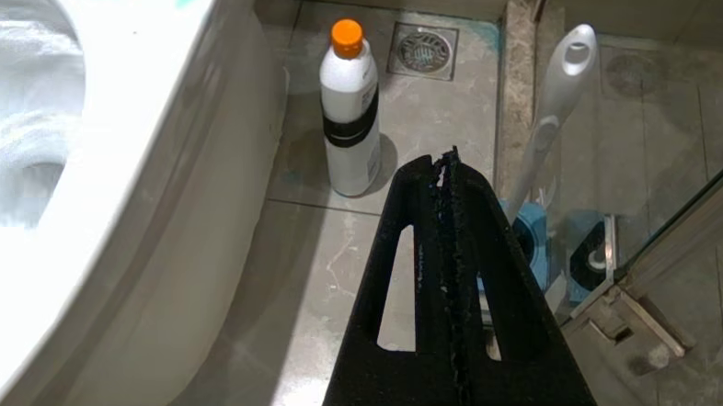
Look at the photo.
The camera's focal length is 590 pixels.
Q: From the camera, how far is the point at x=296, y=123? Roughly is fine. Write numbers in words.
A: eighty-seven centimetres
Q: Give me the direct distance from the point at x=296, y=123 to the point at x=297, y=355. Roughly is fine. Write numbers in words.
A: thirty-four centimetres
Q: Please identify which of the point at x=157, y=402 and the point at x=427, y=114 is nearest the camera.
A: the point at x=157, y=402
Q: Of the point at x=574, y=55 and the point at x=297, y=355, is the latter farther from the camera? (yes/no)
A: yes
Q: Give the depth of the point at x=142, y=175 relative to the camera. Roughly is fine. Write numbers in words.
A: thirty-seven centimetres
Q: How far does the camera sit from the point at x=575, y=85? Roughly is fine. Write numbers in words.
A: thirty-six centimetres
